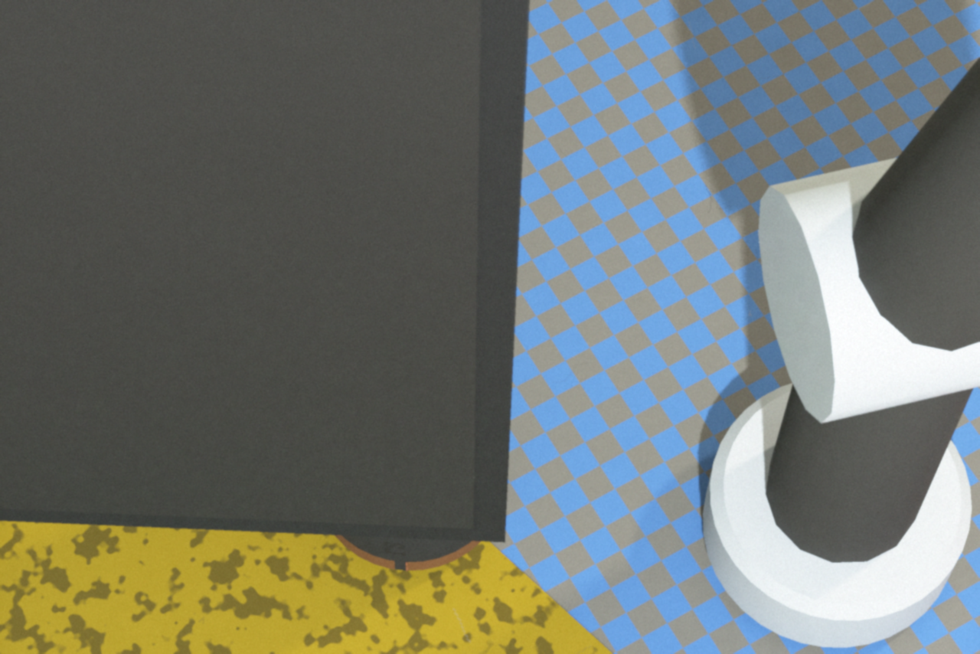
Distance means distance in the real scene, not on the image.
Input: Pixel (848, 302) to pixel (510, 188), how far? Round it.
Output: 14cm
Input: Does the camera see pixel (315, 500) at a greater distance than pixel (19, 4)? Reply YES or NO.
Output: YES
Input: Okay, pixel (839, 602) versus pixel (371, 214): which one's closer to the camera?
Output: pixel (371, 214)
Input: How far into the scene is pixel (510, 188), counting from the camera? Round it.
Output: 54cm
